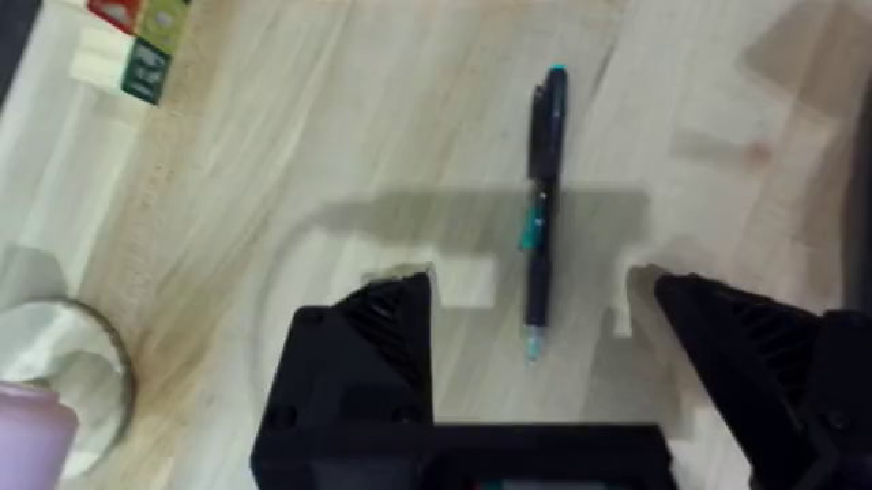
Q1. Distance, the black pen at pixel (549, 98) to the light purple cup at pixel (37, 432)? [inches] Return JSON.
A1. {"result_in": 10.8}

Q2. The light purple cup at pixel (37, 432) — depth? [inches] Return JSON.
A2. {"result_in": 8.2}

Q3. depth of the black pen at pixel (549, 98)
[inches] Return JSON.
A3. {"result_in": 9.7}

